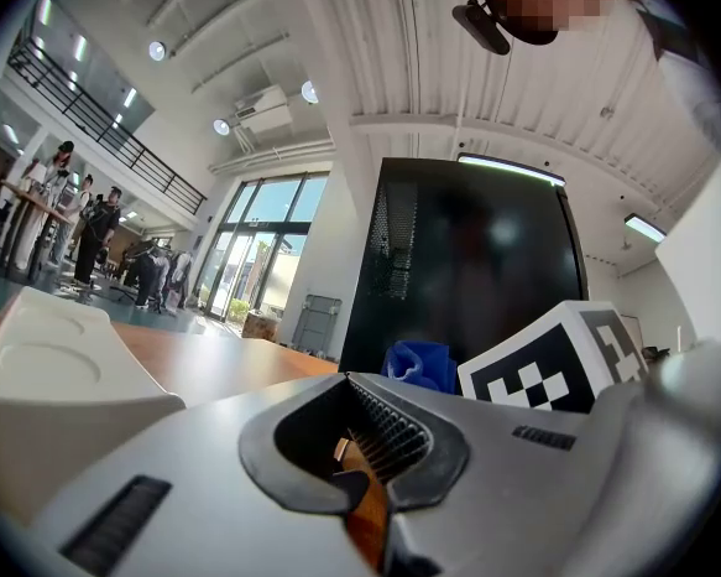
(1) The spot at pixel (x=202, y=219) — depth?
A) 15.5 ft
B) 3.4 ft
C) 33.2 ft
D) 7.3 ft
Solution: A
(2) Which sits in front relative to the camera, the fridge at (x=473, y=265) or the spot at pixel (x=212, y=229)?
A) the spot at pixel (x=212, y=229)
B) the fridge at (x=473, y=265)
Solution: B
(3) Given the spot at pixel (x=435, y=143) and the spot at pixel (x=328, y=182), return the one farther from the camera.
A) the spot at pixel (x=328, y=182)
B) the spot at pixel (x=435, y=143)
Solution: A
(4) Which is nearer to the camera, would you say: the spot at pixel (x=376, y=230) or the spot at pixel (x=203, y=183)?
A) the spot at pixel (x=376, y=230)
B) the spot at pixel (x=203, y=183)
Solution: A
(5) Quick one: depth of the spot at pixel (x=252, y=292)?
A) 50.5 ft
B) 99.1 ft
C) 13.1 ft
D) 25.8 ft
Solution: C
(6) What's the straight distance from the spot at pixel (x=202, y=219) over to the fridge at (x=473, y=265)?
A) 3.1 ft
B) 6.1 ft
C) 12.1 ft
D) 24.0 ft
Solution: D
